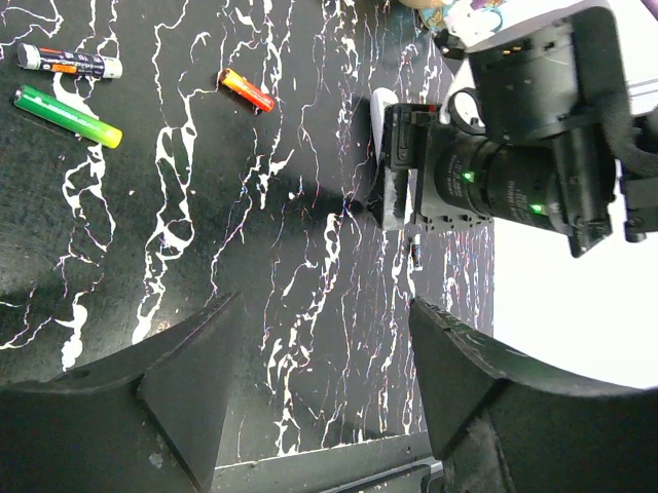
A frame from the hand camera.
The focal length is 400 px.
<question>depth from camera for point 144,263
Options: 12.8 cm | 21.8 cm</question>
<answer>21.8 cm</answer>
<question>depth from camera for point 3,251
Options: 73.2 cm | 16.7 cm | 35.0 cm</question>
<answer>16.7 cm</answer>
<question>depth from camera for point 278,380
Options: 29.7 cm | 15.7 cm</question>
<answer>29.7 cm</answer>
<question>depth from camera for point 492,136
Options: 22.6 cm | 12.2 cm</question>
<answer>22.6 cm</answer>
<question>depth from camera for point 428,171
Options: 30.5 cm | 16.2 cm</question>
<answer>30.5 cm</answer>
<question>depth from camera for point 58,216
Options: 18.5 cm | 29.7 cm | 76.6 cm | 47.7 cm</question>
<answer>18.5 cm</answer>
